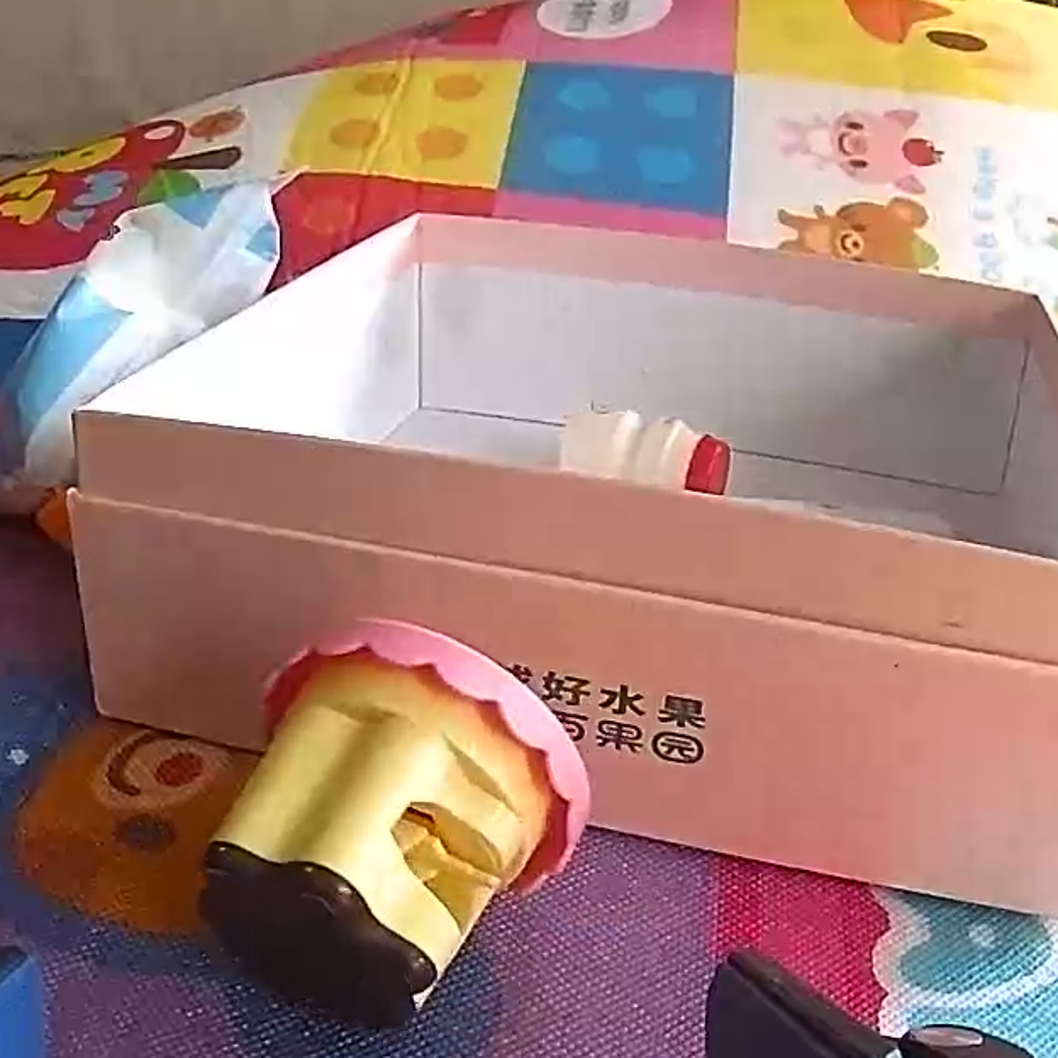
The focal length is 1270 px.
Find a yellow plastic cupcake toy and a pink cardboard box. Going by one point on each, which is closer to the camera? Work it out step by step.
Yellow plastic cupcake toy: pixel (397, 816), depth ~ 17.4 cm
Pink cardboard box: pixel (626, 687), depth ~ 21.1 cm
Depths: 17.4 < 21.1
Closer: yellow plastic cupcake toy
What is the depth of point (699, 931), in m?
0.207
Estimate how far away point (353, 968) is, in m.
0.173
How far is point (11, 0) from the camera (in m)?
1.299
